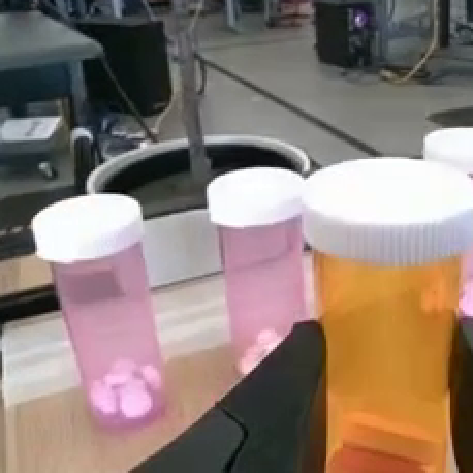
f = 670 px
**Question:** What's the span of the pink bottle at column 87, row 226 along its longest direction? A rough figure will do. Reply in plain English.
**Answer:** The length of the pink bottle at column 87, row 226 is about 6 cm.

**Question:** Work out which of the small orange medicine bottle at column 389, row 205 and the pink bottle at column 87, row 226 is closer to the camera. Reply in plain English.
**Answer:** From the camera's viewpoint, the closer of the small orange medicine bottle at column 389, row 205 and the pink bottle at column 87, row 226 is the small orange medicine bottle.

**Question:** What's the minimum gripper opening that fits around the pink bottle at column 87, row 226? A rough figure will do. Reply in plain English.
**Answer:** The pink bottle at column 87, row 226 is approximately 2 cm in width.

